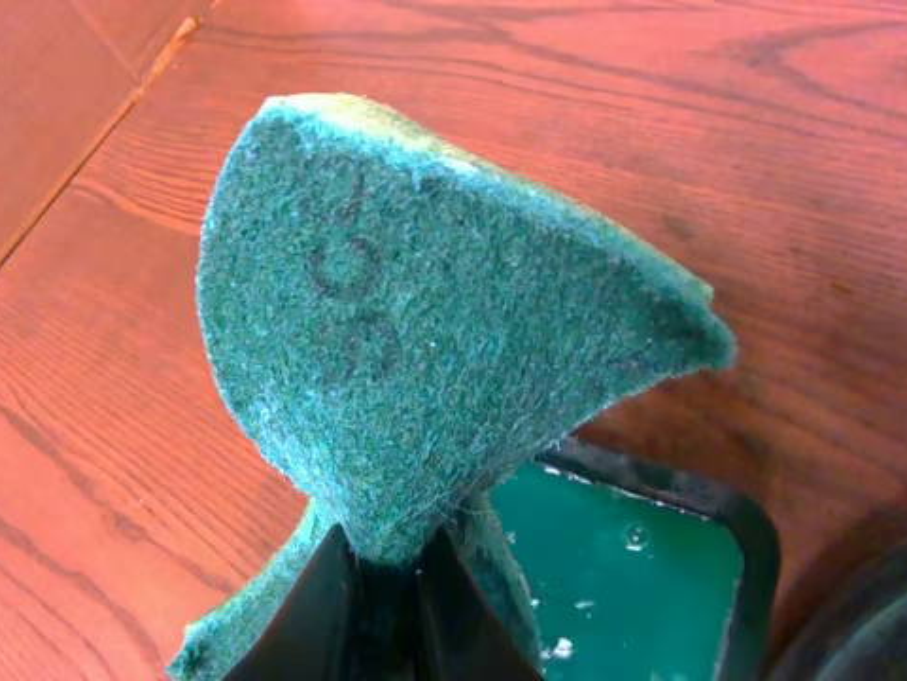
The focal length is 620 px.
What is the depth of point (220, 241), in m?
0.083
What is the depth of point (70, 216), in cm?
55.8
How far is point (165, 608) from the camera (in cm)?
35.1
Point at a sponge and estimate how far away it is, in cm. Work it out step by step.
Location: (439, 311)
Edge pixels: (233, 148), (460, 510)
Apparent span = √((460 - 233)² + (510 - 148)²) = 427 px
True span ≈ 5.7 cm
Depth = focal length · true span / apparent span = 620 · 5.7 / 427 = 8.3 cm
